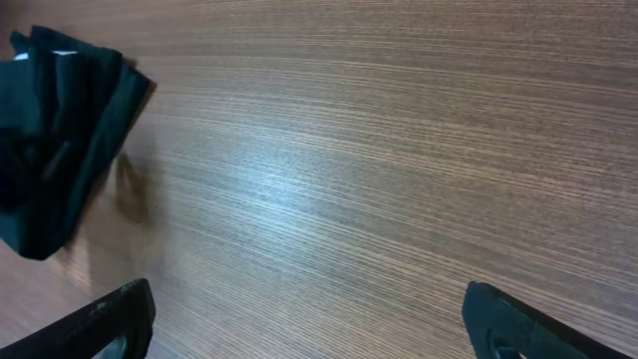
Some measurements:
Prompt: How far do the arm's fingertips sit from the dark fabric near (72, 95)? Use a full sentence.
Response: The gap between the jaw tips and the dark fabric near (72, 95) is about 16.9 inches.

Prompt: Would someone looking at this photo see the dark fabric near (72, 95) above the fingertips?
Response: Yes.

